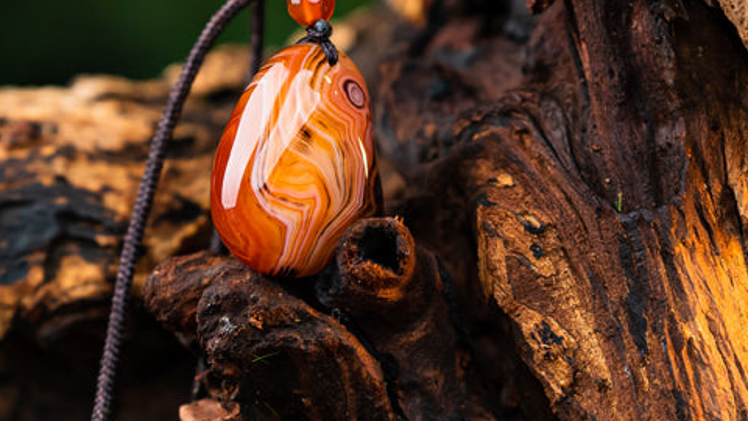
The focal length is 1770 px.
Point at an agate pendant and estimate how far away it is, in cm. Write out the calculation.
Position in the image: (293, 162)
Edge pixels: (265, 272), (331, 7)
Size in pixels = √((331 − 265)² + (272 − 7)²) = 273 px
Actual size ≈ 3.8 cm
Depth = focal length × actual size / size in pixels = 1770 × 3.8 / 273 = 24.6 cm
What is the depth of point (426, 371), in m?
0.25
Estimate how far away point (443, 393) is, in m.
0.25
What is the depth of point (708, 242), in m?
0.25
